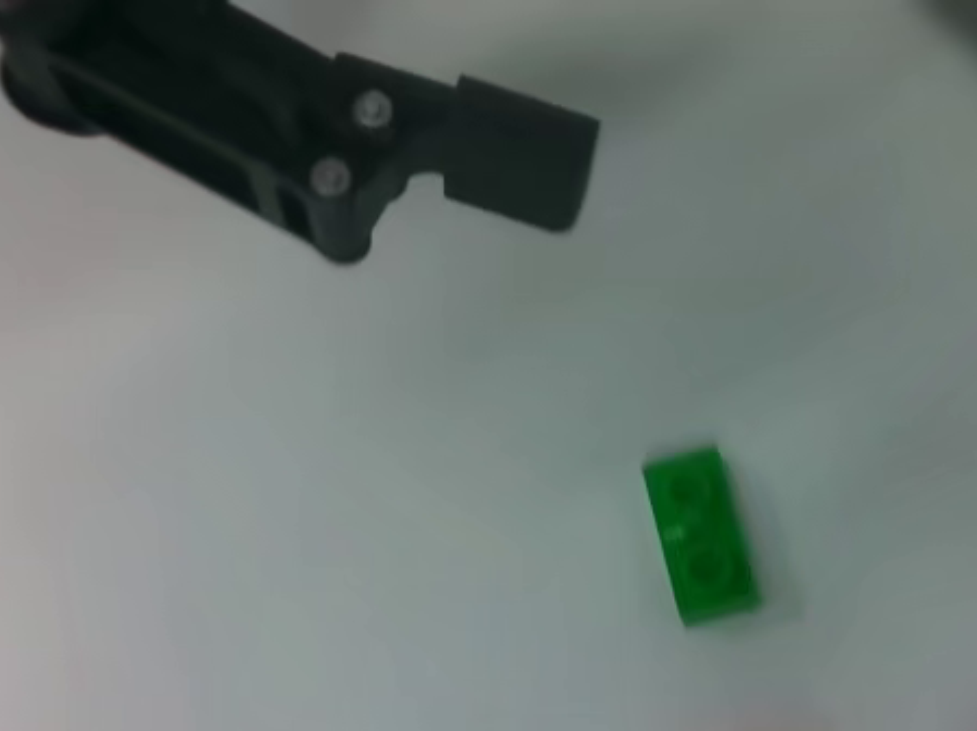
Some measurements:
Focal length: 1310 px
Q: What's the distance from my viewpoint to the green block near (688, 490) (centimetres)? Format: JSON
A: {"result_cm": 25}
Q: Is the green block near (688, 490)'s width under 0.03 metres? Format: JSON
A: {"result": true}
